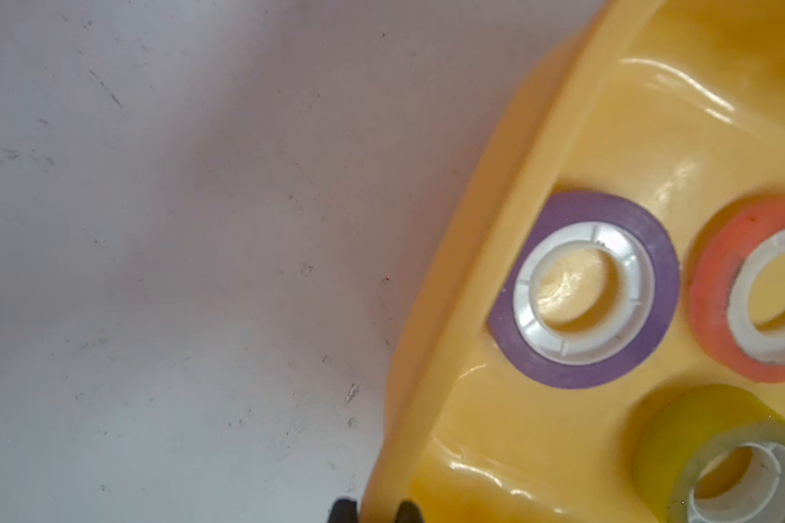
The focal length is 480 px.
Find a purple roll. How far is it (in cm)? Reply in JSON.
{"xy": [582, 219], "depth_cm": 13.4}
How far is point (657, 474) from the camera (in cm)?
15.0
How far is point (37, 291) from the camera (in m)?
0.185
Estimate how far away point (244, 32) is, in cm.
16.1
